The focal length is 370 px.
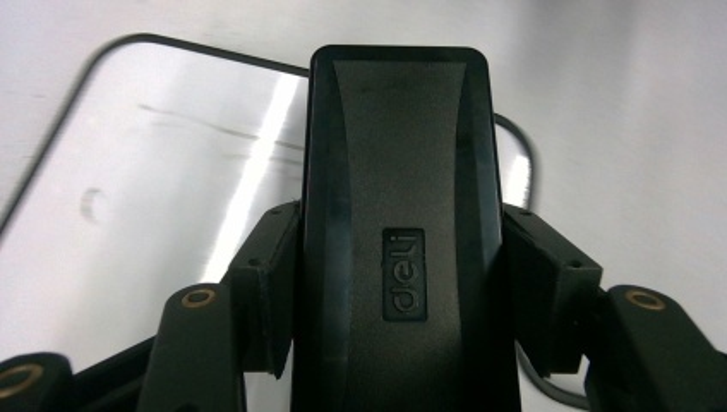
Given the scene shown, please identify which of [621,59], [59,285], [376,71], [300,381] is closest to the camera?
[300,381]

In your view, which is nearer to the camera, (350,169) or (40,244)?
(350,169)

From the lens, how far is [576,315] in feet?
0.21

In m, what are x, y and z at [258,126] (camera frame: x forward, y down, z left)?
(0.127, -0.027, 0.036)

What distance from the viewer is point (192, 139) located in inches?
4.93

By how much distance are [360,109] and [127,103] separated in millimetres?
93

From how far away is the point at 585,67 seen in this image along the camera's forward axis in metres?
0.14

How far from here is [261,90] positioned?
13.1cm

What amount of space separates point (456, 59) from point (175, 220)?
9.6cm

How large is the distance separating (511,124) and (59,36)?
0.17 m

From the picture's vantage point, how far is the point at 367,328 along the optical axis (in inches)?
2.87

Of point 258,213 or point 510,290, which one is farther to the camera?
point 258,213

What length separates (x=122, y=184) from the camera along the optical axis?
12.1cm

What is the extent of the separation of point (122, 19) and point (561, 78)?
169 mm

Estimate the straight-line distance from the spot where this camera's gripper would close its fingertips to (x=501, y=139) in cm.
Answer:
5.0

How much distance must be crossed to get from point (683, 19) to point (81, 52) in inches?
9.15

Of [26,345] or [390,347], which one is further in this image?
[26,345]

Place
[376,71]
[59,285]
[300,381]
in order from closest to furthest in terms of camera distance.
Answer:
[300,381] → [376,71] → [59,285]

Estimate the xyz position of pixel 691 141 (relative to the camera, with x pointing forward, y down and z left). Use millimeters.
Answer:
(131, -23, -117)

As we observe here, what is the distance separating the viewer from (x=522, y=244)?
0.07m

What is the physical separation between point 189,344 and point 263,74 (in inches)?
4.18

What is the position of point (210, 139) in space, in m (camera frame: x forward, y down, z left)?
(0.125, -0.022, 0.052)

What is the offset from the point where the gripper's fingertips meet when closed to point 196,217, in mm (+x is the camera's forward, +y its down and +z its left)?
(4, -4, 63)

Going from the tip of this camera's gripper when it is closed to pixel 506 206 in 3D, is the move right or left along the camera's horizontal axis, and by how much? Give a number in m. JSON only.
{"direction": "right", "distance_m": 0.025}

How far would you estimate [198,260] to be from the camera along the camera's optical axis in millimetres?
114

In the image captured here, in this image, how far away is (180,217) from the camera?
0.12m

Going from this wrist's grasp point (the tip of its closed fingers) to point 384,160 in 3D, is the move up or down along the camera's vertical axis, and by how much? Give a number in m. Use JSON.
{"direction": "up", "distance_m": 0.018}
